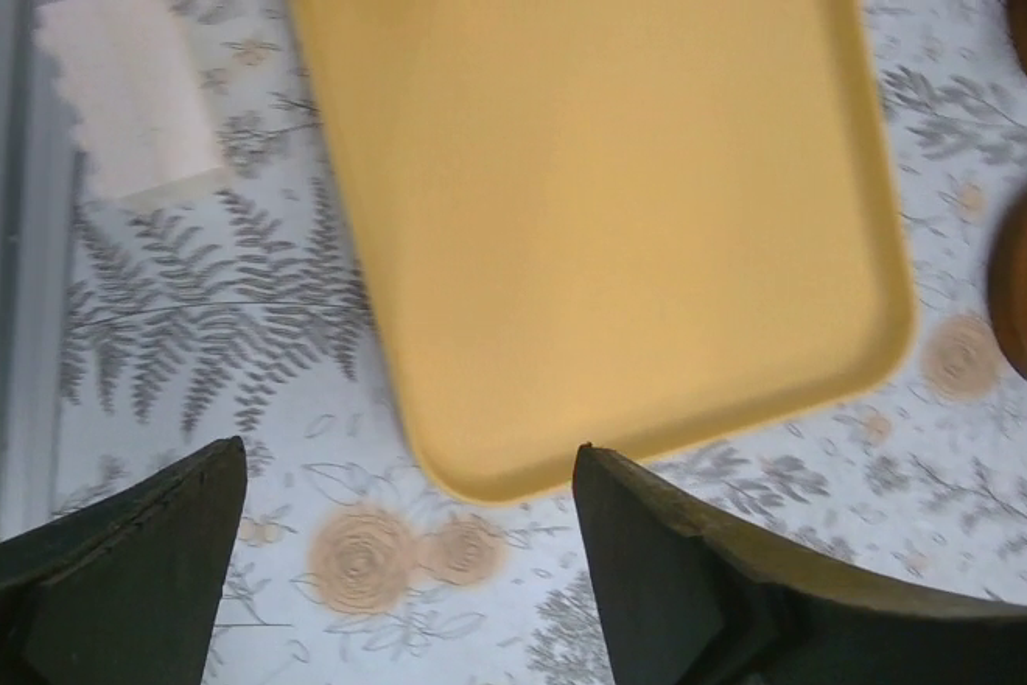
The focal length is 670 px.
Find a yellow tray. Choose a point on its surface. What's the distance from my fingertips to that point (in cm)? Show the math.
Where the fingertips would meet: at (409, 465), depth ~ 14.9 cm
Yellow tray: at (604, 234), depth ~ 27.1 cm
Forward = object depth - fingertip depth = 27.1 - 14.9 = 12.2 cm
Right of the fingertips ~ 7.7 cm
Down from the fingertips ~ -7.8 cm
Total distance = sqrt(forward**2 + right**2 + down**2) = sqrt(12.2**2 + 7.7**2 + (-7.8)**2) = 16.4 cm
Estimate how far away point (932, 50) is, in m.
0.286
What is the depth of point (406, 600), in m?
0.270
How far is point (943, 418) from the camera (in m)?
0.298
